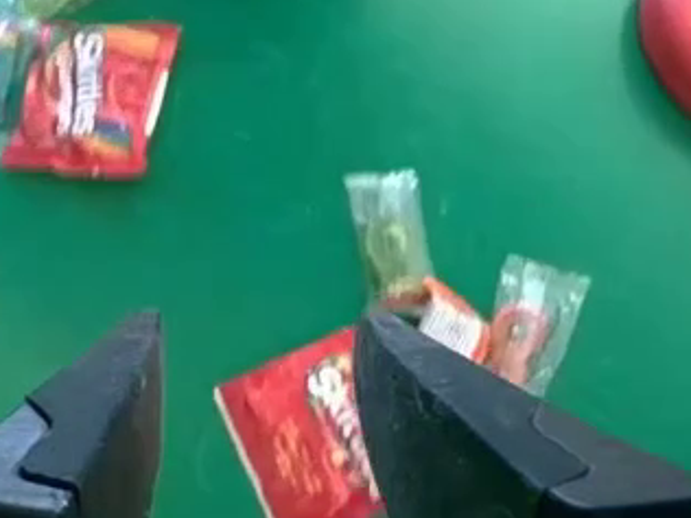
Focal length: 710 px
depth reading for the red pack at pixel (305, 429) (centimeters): 32.2
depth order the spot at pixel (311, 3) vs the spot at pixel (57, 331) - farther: spot at pixel (311, 3)
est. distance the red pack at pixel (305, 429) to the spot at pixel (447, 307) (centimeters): 8.5
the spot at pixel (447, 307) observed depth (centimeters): 34.1
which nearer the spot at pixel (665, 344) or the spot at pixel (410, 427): spot at pixel (410, 427)
